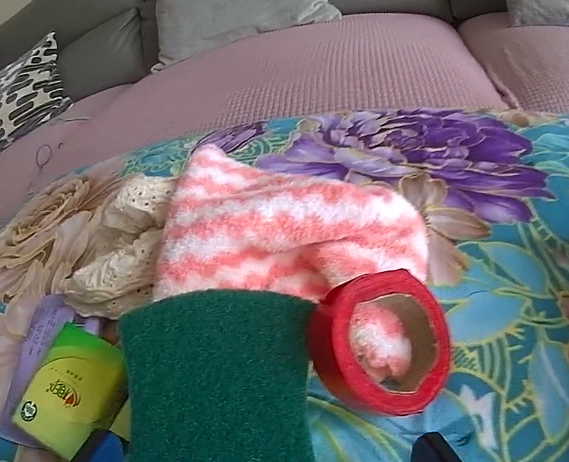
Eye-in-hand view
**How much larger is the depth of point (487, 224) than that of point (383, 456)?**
7.2 cm farther.

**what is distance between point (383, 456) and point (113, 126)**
About 59.1 cm, straight-line.

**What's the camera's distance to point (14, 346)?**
About 22.6 cm from the camera.

